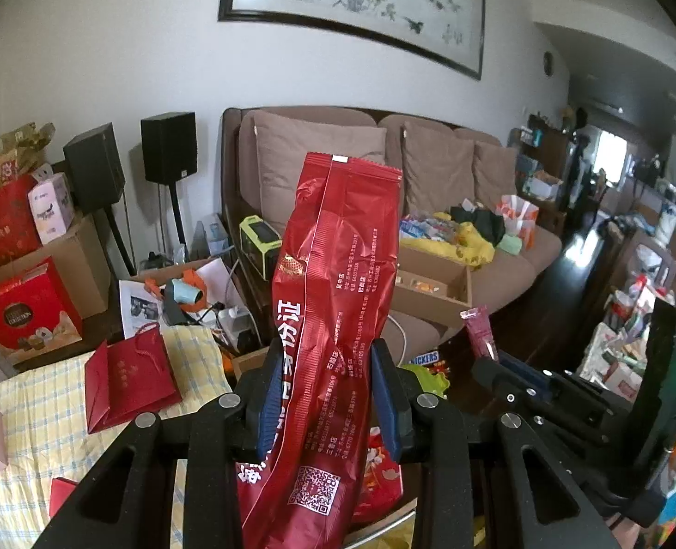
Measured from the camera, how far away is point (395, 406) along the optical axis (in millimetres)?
77

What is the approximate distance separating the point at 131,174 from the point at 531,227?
5.756ft

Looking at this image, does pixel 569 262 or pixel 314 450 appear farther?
pixel 569 262

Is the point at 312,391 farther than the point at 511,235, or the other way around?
the point at 511,235

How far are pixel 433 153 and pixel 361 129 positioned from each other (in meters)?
0.420

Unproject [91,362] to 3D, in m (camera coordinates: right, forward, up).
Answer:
(-0.391, 0.312, -0.143)

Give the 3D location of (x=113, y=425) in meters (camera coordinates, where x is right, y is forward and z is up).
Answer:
(-0.307, 0.260, -0.211)

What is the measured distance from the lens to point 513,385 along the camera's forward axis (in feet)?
0.465

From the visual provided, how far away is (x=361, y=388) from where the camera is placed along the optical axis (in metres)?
0.110

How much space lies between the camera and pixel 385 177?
0.171 m

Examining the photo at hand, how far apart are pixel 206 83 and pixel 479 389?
1676 millimetres

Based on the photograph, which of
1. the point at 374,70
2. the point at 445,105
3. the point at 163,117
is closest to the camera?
the point at 163,117

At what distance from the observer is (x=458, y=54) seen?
1.280 metres

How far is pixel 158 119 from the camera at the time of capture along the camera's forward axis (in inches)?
24.84

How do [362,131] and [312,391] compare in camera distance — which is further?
[362,131]

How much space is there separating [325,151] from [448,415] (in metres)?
0.963

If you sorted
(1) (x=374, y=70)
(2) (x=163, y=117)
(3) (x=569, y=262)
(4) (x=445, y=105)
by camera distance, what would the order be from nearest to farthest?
(2) (x=163, y=117)
(1) (x=374, y=70)
(4) (x=445, y=105)
(3) (x=569, y=262)

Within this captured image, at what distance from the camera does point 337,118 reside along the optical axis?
1002 mm

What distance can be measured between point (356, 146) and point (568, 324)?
177.1 cm

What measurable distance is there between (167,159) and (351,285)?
0.876m

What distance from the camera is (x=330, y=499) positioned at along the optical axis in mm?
86

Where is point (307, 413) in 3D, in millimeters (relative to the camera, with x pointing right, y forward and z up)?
(-12, 101, -54)

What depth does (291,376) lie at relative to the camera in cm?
10.6
